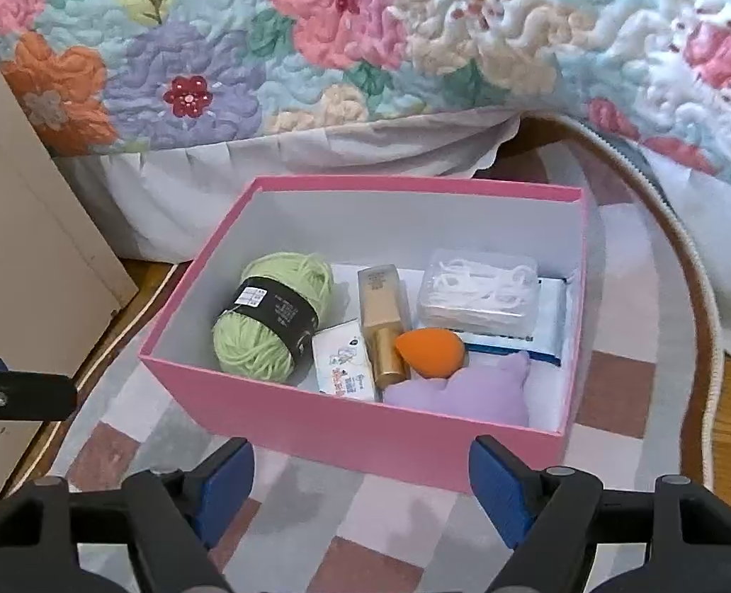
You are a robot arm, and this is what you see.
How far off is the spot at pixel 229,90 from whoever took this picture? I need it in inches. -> 18.3 in
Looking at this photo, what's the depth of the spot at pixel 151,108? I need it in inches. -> 18.2 in
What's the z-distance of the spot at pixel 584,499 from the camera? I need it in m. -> 0.081 m
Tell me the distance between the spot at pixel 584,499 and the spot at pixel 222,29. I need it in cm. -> 47.6 cm
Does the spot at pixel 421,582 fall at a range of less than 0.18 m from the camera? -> No
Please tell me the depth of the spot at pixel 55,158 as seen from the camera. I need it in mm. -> 519 mm
